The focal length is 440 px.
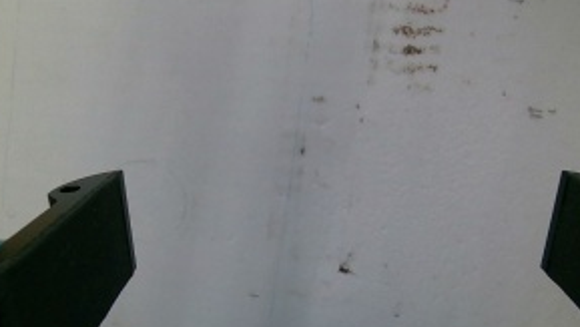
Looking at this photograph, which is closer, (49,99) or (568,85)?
(568,85)

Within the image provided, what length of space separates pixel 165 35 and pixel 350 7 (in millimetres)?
111

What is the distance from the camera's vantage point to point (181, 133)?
26.7cm

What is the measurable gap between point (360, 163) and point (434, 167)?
0.04 m

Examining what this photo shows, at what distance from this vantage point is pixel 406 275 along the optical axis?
26.0 centimetres

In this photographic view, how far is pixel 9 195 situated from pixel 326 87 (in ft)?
0.69

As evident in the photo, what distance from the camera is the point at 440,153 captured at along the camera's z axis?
256 millimetres

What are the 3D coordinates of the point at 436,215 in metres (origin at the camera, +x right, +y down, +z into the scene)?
(0.087, 0.031, 0.257)

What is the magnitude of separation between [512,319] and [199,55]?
24.7 centimetres

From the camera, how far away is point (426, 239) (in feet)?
0.85

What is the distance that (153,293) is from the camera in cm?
27.2

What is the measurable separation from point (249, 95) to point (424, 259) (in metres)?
0.14

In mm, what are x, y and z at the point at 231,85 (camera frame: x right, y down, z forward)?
(-35, -47, 264)

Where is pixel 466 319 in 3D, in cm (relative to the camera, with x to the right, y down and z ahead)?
(10.7, 9.5, 25.8)

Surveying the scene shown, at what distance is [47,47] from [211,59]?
103 mm

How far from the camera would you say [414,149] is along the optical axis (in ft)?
0.84

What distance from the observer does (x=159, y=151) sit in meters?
0.27

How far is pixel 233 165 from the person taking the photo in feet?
0.87

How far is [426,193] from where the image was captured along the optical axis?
25.7 cm
